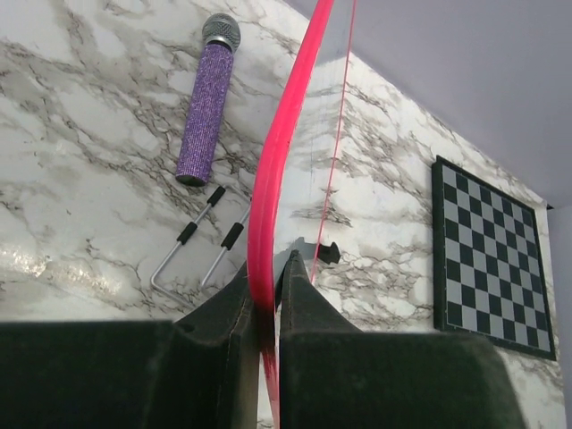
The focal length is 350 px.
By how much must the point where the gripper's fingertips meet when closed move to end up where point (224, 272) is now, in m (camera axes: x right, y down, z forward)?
(-0.067, 0.043, 0.254)

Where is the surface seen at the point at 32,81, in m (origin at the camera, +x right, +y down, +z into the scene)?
(-0.265, -0.142, 0.358)

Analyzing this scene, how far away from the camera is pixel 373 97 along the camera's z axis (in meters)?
0.629

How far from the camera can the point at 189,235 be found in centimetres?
39.2

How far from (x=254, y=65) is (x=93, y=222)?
31.6cm

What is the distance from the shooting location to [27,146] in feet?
1.113

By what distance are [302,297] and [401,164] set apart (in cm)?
56.8

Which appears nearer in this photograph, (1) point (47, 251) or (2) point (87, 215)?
(1) point (47, 251)

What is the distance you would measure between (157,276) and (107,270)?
0.158 feet

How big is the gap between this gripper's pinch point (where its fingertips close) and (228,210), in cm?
28.7

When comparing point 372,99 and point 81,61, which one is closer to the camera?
point 81,61

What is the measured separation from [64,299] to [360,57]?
0.604 m

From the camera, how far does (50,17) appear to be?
0.385 meters

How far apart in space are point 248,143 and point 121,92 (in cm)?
16.2

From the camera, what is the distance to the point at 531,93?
0.624m

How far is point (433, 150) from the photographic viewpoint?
2.221ft

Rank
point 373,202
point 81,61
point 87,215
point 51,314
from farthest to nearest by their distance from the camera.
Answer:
point 373,202
point 81,61
point 87,215
point 51,314

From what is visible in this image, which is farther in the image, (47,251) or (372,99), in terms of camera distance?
(372,99)

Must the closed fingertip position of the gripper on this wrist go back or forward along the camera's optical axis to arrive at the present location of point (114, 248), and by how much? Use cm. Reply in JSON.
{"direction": "forward", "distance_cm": 20.4}

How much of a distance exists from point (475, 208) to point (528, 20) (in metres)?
0.310

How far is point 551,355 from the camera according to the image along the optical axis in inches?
25.46

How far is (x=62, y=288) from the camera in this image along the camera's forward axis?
0.322 metres

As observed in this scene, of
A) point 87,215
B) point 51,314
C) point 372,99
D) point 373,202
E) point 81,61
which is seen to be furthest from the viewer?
point 372,99

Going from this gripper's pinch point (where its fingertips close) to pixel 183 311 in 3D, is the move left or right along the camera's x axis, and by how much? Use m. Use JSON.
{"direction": "left", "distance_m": 0.104}

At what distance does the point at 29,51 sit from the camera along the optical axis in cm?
36.4

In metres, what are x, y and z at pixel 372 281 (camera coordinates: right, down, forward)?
(0.122, 0.092, 0.508)

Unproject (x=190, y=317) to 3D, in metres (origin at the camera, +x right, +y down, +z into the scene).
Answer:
(-0.023, 0.023, 0.082)
